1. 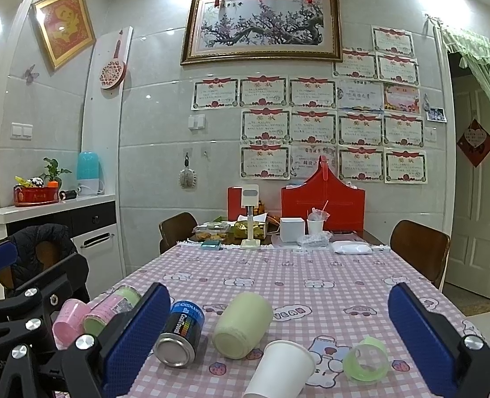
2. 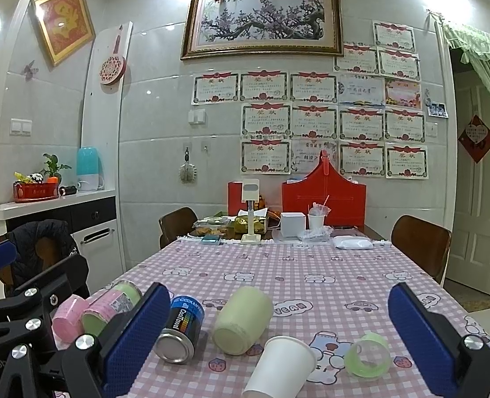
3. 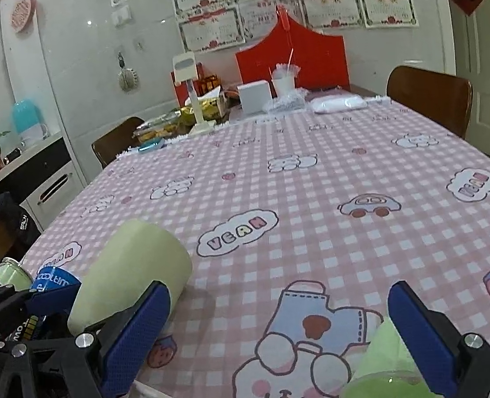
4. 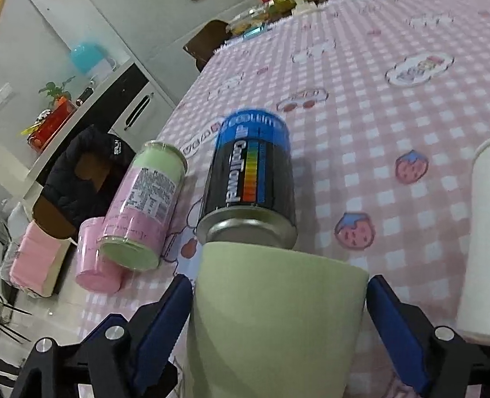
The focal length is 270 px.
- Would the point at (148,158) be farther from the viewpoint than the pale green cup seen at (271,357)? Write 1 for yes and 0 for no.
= 1
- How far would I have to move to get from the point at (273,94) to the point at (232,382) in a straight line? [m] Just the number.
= 0.35
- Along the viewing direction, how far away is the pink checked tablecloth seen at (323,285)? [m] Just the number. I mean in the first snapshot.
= 0.65
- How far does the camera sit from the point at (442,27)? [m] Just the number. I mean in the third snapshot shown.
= 0.89
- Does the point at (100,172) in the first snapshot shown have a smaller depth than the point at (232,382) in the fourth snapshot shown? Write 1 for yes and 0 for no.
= 0
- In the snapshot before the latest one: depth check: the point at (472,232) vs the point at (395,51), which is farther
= point at (395,51)
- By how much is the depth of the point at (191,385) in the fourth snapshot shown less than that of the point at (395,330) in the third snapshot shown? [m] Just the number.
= 0.02
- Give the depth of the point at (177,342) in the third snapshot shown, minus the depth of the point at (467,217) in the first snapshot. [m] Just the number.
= -1.65
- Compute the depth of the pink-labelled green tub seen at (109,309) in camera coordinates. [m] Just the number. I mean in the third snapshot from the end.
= 0.39
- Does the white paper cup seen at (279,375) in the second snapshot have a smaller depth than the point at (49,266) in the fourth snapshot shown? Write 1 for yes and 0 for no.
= 1
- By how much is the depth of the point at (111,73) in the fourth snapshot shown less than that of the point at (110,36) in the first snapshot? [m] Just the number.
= 0.30
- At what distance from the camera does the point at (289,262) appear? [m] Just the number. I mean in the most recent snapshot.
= 0.09
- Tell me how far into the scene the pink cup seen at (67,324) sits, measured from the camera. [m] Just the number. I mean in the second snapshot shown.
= 0.35
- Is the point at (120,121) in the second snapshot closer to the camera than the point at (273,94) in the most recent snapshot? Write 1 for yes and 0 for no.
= 0
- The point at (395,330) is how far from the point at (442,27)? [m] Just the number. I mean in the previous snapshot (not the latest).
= 1.49
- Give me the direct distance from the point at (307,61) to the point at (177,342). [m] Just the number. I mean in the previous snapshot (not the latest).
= 0.99
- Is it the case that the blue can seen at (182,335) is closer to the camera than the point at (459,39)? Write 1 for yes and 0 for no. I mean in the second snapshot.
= 1
